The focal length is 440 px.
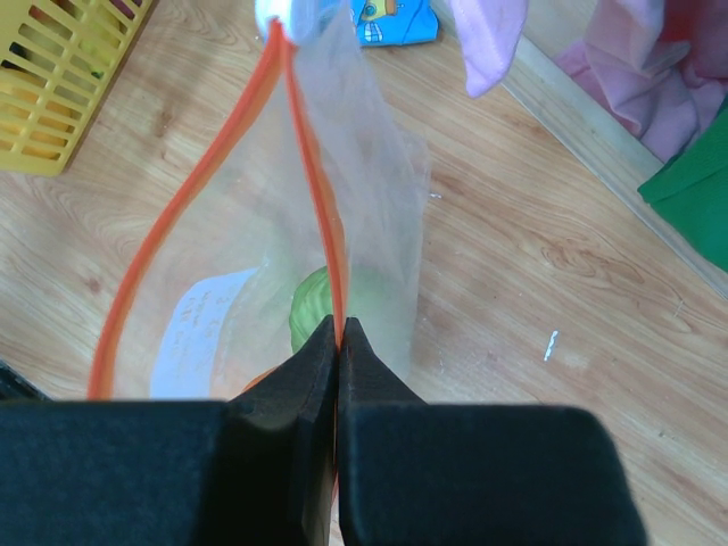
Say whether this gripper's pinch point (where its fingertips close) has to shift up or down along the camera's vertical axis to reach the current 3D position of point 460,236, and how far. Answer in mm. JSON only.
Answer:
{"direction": "up", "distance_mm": 48}

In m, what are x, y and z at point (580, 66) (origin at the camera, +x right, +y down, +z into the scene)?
(0.170, -0.157, 0.338)

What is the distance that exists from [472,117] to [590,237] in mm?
140

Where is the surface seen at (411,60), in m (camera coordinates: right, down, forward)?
(0.044, -0.183, 0.385)

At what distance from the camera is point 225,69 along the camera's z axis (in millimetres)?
410

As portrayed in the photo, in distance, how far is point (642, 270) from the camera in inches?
13.90

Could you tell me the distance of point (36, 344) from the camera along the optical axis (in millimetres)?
426

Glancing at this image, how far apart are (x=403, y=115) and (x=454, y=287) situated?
0.509ft

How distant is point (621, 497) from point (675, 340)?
1.298ft

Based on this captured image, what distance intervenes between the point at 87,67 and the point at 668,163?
47.1 centimetres

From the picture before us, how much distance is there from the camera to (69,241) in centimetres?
42.5

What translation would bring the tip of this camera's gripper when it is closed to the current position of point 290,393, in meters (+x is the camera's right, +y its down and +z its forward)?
(-0.007, 0.004, -0.066)

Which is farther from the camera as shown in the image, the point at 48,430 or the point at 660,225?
the point at 660,225

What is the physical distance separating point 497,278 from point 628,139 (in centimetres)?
13.8

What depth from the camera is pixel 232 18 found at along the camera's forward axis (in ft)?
1.35

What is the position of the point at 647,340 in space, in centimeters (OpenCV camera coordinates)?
(23.0, 5.7, 35.1)

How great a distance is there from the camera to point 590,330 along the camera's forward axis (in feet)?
1.17

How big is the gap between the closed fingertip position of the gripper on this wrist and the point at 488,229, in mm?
255

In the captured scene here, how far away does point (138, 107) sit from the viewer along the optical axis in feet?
1.38

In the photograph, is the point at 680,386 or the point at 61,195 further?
the point at 61,195

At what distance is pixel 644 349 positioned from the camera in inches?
13.81

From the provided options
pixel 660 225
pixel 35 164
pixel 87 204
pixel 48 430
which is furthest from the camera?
pixel 87 204

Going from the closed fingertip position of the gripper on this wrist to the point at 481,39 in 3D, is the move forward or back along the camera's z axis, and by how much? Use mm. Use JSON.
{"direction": "forward", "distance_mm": 28}

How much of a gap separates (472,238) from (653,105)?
0.16 m

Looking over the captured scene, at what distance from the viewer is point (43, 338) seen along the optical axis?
16.74 inches

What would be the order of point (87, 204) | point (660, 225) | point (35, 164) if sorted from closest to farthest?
point (660, 225), point (35, 164), point (87, 204)

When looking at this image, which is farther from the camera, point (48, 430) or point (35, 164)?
point (35, 164)
